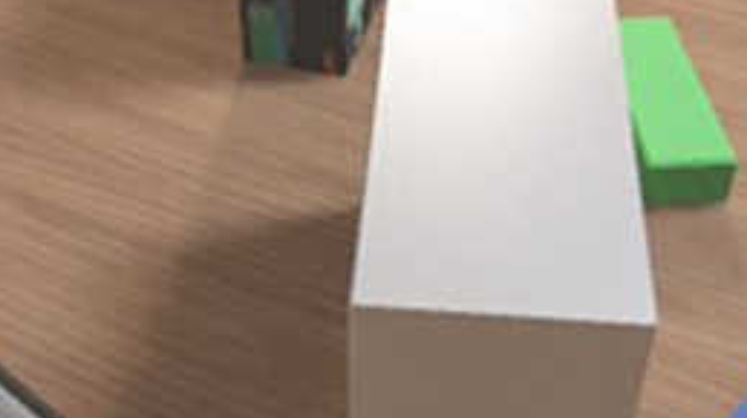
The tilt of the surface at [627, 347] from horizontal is 90 deg.
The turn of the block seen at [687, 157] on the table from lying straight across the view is 85 deg.
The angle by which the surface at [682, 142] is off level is 0 deg.
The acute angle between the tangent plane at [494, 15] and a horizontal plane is 0 deg.
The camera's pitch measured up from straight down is 47 deg.
